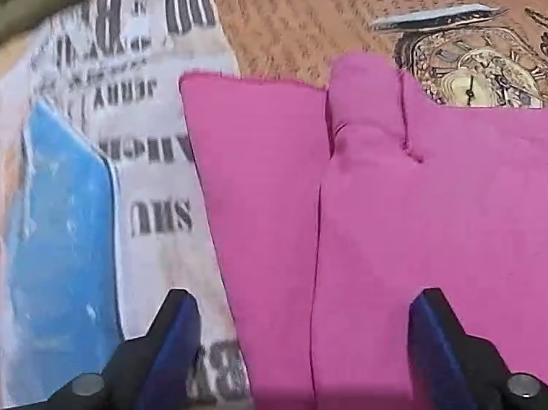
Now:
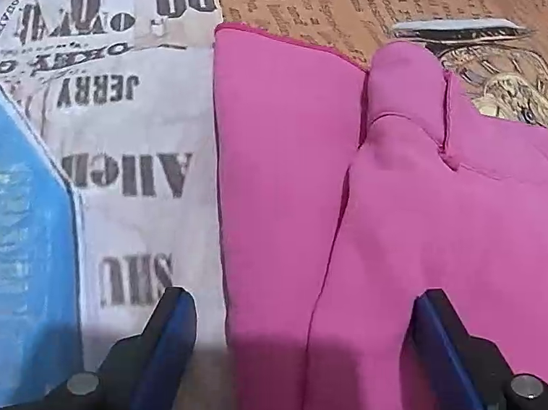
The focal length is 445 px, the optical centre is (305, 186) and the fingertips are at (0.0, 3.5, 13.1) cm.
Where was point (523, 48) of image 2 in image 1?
[496, 26]
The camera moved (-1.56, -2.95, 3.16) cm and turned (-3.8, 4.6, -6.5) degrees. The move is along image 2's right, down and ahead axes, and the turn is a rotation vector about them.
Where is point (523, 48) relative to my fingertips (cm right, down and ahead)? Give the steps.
Same point in image 1: (496, 26)
Lens distortion: large, but it has little effect on this depth
With the camera's turn undone = (496, 26) rotated by (3.8, -4.6, 6.5) degrees = (477, 18)
Parallax in x = 477 − 523 = -46 px
Pixels from centre = 477 − 305 = 172 px
Depth = (focal length × move right − pixels from centre × move ahead) / parallax = (445 × (-1.56) − 172 × 3.16) / (-46) = (-694.2 − 543.52) / (-46) = -1237.72 / (-46) = 26.9 cm
Right of the camera ≈ 14.9 cm
Down from the camera ≈ -9.5 cm
From the fingertips = (right, down, depth) − fingertips = (14.9, -9.5, 26.9) − (0.0, 3.5, 13.1) = (14.9, -13.0, 13.8) cm
Would closing now pinch that exact spot? no
